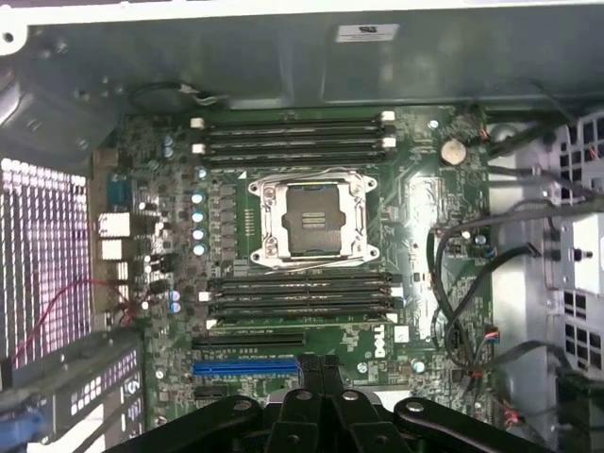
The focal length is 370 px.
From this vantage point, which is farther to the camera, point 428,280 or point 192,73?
point 428,280

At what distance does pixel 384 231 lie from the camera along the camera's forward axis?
0.983 ft

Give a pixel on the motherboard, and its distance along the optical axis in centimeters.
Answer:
(414, 216), 30.0 centimeters

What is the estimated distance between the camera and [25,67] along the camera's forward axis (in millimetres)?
171

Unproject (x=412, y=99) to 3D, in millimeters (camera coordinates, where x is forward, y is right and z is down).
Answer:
(294, 89, -104)

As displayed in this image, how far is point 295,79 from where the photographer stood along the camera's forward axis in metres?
0.250

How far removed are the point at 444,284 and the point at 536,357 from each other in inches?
4.29

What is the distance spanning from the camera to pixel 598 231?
0.213m

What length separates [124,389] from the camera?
270mm

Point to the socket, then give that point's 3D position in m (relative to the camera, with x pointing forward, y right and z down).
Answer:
(313,218), at (0.298, 0.010, -0.010)

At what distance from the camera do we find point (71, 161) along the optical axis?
0.246 metres

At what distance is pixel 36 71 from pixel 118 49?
0.039 m

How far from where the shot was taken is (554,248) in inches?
12.16

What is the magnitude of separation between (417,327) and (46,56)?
0.298 meters

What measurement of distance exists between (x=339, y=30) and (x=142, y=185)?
201mm

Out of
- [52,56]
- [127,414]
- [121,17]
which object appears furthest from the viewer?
[127,414]

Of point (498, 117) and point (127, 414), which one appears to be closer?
point (127, 414)

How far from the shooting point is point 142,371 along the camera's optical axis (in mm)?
302

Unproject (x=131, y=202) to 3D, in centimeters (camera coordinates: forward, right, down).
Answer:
(30.3, -13.9, -2.3)
